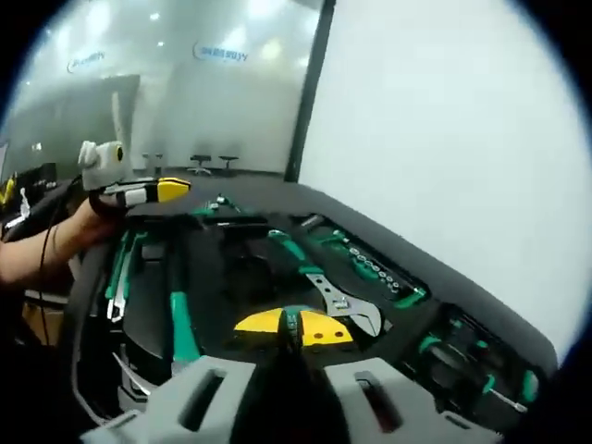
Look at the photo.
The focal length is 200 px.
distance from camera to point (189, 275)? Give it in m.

around 0.164 m

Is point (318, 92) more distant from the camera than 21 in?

yep

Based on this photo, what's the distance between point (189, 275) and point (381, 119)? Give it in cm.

around 62.3 cm

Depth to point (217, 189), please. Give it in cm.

around 52.8 cm

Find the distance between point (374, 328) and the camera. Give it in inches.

around 5.6 in

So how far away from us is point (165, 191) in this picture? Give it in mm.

around 233 mm

